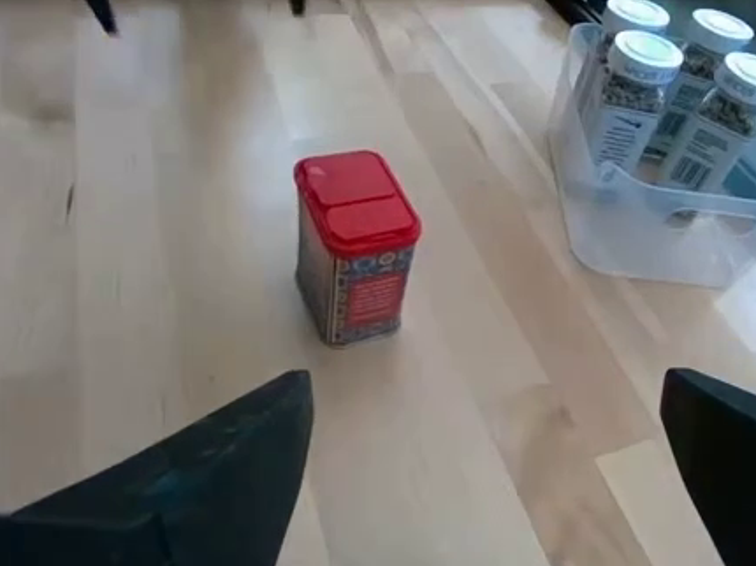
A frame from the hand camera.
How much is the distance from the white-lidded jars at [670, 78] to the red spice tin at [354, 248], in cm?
Around 24 cm, point to point.
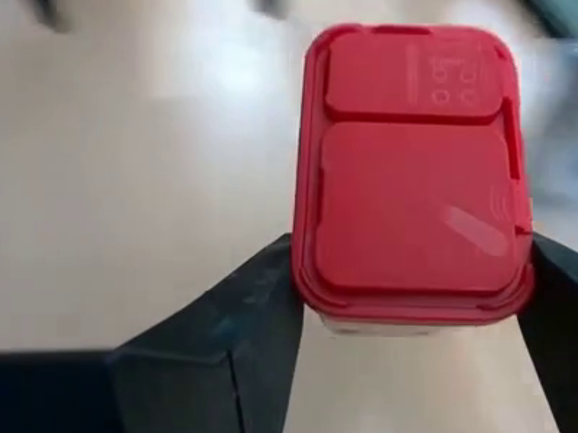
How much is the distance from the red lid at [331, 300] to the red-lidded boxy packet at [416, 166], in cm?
Around 3 cm, point to point.
